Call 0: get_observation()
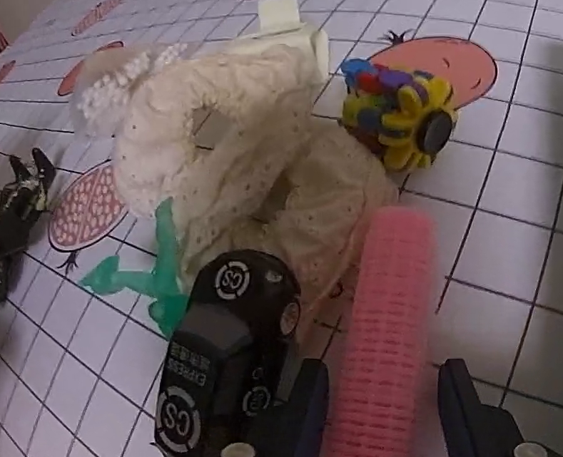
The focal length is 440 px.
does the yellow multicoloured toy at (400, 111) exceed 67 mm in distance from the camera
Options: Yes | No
Yes
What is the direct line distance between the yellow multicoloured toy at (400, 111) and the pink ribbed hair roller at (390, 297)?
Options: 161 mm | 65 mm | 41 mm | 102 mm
65 mm
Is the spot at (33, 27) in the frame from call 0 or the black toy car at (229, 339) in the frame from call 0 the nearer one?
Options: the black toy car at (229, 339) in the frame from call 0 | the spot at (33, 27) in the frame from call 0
the black toy car at (229, 339) in the frame from call 0
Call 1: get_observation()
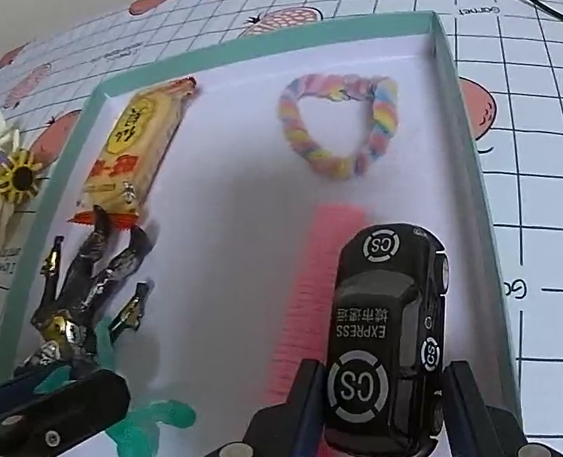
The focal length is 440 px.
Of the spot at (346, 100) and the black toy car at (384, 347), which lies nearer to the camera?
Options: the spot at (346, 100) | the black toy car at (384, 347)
the black toy car at (384, 347)
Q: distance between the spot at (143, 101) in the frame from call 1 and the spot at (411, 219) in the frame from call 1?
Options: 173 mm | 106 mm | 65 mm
173 mm
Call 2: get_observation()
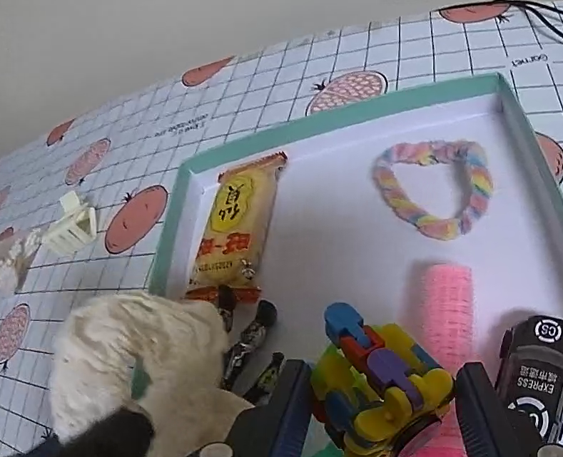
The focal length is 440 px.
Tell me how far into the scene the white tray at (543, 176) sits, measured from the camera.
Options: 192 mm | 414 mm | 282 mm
192 mm
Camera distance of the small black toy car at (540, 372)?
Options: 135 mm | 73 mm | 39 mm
135 mm
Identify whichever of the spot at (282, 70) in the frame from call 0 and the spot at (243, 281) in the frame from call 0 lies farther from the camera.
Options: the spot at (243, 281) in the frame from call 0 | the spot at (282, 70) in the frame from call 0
the spot at (282, 70) in the frame from call 0
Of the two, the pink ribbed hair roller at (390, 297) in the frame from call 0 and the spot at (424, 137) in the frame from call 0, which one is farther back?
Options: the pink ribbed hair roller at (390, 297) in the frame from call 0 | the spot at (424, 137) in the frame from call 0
the spot at (424, 137) in the frame from call 0
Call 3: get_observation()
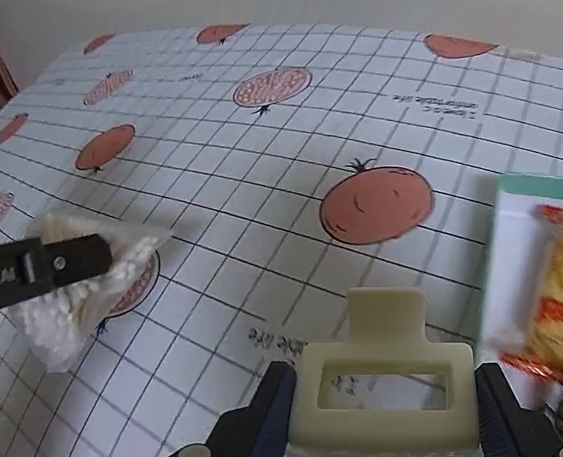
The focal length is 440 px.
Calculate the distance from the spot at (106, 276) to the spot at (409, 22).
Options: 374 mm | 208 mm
374 mm
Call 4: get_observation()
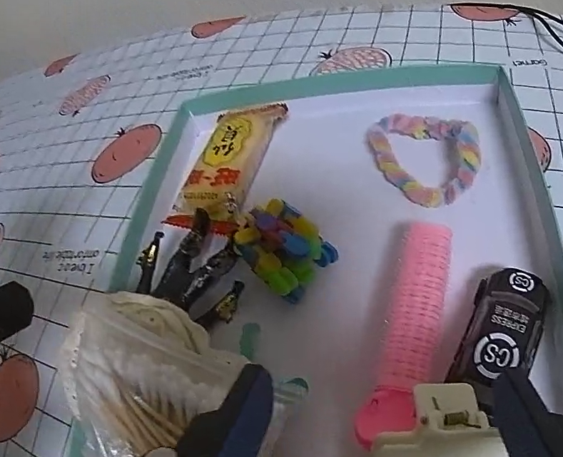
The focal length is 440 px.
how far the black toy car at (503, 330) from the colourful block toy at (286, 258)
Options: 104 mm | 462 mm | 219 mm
104 mm
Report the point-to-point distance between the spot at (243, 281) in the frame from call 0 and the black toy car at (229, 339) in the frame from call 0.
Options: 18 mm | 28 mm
18 mm
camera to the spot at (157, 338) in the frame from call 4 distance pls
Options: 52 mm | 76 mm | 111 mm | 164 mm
164 mm
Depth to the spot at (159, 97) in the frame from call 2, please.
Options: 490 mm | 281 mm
490 mm
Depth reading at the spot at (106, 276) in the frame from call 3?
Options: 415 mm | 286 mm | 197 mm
197 mm
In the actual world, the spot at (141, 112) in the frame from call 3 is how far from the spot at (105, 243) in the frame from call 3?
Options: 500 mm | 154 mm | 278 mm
278 mm
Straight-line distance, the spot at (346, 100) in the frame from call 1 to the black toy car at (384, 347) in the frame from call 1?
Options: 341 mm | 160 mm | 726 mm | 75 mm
160 mm
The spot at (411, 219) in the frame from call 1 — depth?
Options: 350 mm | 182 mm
182 mm
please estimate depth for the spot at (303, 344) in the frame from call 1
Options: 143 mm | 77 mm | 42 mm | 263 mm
143 mm
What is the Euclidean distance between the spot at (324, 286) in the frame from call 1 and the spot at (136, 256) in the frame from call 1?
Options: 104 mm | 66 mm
104 mm
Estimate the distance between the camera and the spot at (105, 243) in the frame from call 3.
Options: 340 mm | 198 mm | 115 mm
198 mm
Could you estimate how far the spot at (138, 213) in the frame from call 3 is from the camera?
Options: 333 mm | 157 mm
333 mm
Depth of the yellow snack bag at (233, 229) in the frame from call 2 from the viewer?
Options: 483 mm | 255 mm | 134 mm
255 mm
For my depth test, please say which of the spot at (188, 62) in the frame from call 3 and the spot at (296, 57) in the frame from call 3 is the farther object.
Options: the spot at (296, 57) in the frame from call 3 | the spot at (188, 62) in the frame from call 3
the spot at (188, 62) in the frame from call 3
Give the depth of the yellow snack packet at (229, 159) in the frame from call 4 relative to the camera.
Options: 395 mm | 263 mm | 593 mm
263 mm
